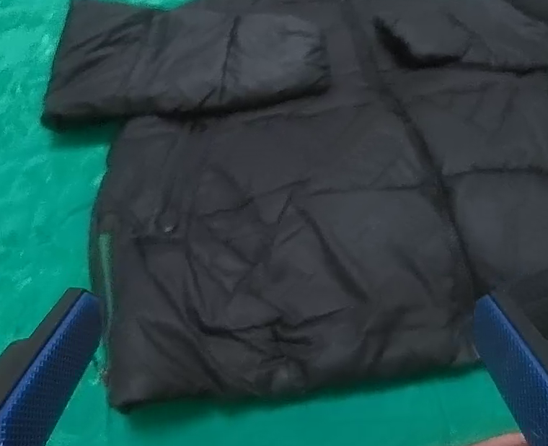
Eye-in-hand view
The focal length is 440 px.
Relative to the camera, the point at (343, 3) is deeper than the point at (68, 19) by 137mm.
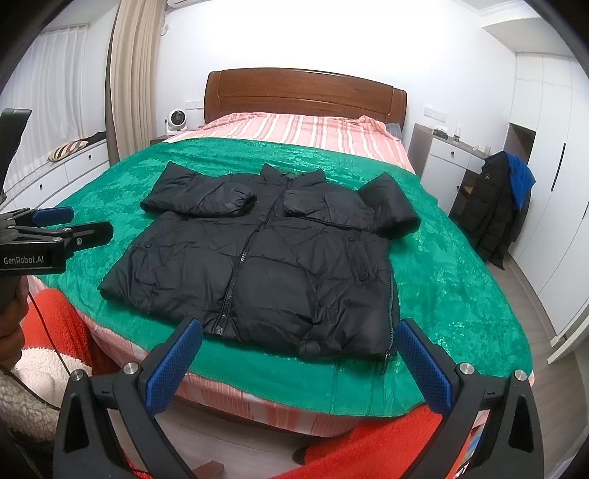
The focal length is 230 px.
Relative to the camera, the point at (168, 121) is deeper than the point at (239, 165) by 982mm.
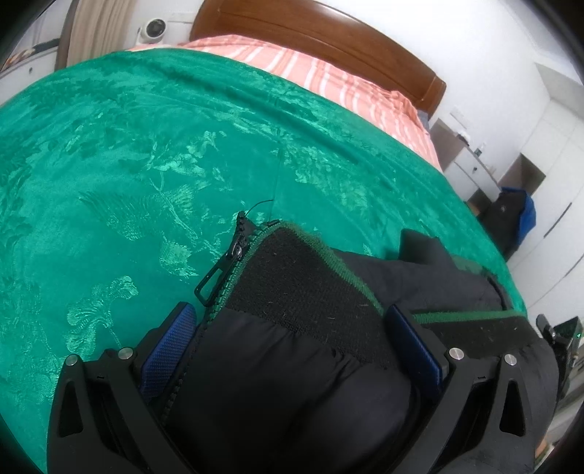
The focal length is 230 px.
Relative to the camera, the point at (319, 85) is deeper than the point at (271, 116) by 574mm.
